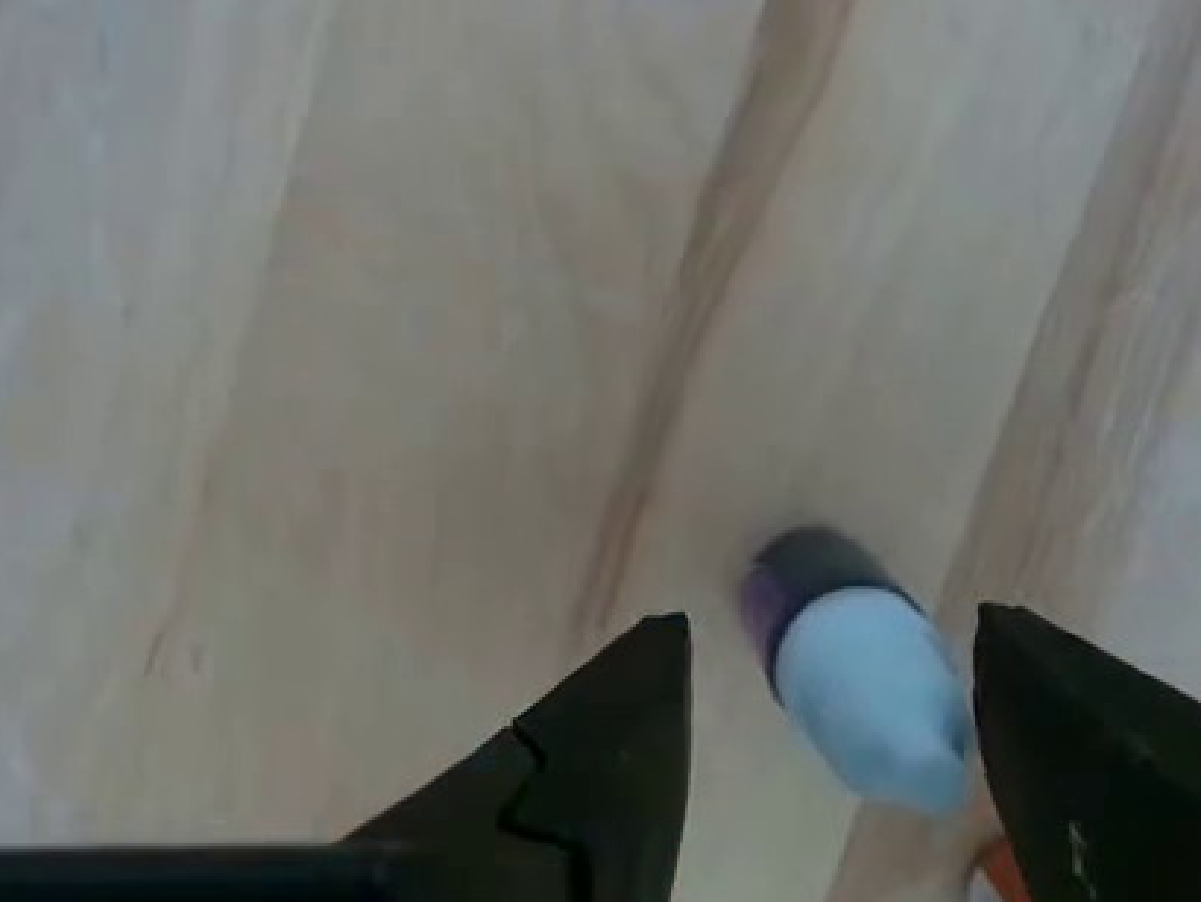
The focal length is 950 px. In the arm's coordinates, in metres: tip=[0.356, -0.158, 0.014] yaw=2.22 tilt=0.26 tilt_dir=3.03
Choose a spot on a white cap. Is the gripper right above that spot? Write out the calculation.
White cap: at (868, 698)
Going straight down, the gripper lands at: (825, 631)
Error right in the picture: about 0.000 m
Error up in the picture: about -0.002 m
Picture right, in the arm's axes = (cos(yaw), sin(yaw)) = (cos(2.22), sin(2.22)) = (-0.605, 0.797)
Picture up, in the arm's axes = (-sin(yaw), cos(yaw)) = (-0.797, -0.605)
Move = error right * picture right + error up * picture up = 0.000 * (-0.605, 0.797) + (-0.002) * (-0.797, -0.605) = (0.002, 0.001) m
New position = tip + move = (0.356, -0.158) + (0.002, 0.001) = (0.358, -0.157) m
Length of the move = sqrt(0.002^2 + 0.001^2) = 0.002 m
Lined up (within 0.02 m)? 0.002 < 0.02, so yes
